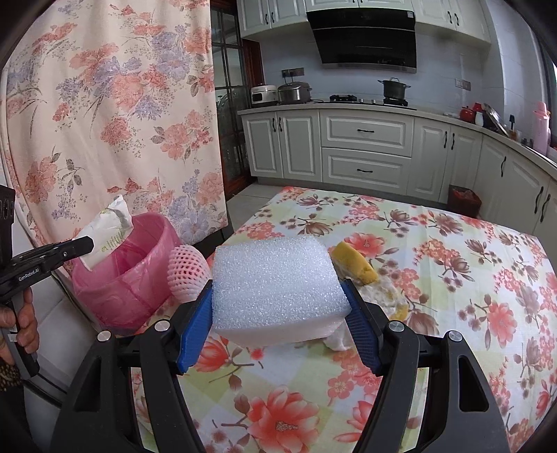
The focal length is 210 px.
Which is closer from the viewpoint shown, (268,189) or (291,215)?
(291,215)

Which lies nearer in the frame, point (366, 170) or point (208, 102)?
point (208, 102)

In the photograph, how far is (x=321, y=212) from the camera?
1.543 feet

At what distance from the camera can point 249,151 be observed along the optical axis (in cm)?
201.5

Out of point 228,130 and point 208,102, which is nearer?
point 208,102

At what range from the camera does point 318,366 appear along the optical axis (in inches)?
8.08

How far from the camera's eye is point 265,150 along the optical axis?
6.313 ft

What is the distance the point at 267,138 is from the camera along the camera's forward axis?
6.041ft

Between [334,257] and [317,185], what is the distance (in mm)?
1700

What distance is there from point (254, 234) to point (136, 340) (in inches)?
14.37

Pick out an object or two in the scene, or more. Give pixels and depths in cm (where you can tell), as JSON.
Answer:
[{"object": "white foam block", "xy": [276, 293], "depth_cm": 10.2}, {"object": "flowered tablecloth", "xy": [435, 278], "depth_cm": 27.1}, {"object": "pink foam fruit net", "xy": [186, 275]}, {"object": "small dark bin", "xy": [464, 200]}, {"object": "yellow sponge", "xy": [354, 265], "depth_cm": 25.4}]

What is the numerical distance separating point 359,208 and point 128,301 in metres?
0.493

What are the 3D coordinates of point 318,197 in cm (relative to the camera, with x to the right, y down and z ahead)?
(9.5, -8.2, 52.7)

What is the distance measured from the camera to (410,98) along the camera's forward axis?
141.9 centimetres

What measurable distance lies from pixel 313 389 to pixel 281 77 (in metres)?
2.519

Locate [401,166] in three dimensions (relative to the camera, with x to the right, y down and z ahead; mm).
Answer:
(934, -495, 1413)

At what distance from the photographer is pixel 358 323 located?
0.287ft

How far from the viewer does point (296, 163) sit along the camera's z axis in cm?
186.5
